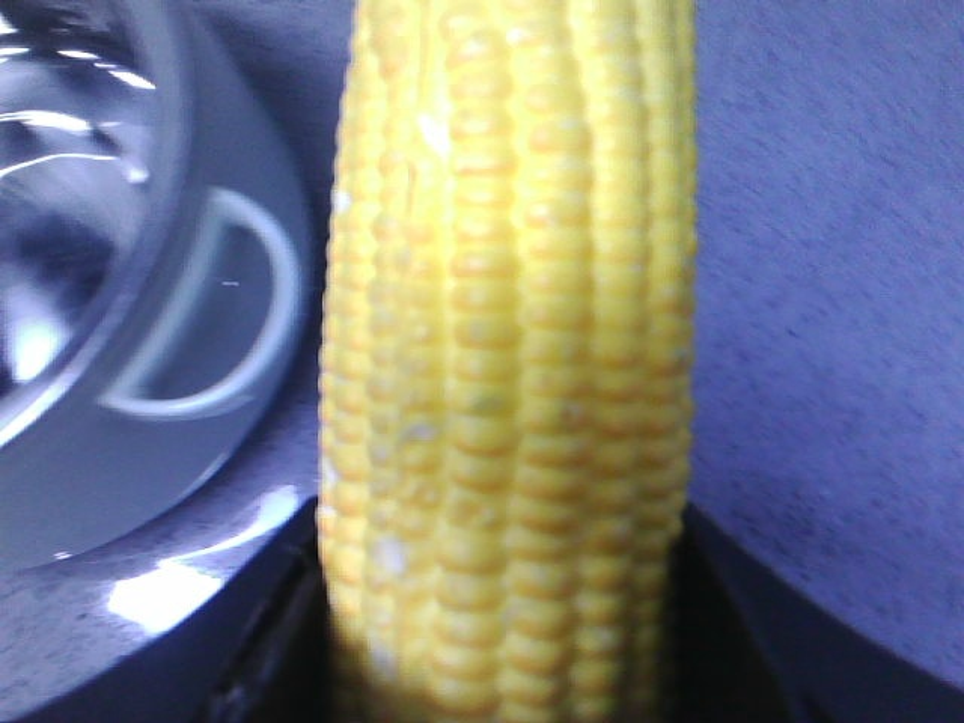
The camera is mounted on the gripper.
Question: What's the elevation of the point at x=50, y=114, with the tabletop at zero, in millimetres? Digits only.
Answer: 53

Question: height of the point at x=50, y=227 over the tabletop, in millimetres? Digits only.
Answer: 42

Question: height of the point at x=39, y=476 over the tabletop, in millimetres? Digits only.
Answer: 120

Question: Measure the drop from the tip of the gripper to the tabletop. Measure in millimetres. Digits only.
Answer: 202

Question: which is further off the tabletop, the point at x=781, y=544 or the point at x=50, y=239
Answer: point at x=50, y=239

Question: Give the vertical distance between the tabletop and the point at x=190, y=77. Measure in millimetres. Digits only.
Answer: 141

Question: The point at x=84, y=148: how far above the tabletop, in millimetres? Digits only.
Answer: 45

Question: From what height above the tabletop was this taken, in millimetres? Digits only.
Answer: 323

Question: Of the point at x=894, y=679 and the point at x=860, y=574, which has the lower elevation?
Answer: point at x=860, y=574

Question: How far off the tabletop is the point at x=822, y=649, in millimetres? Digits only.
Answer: 246

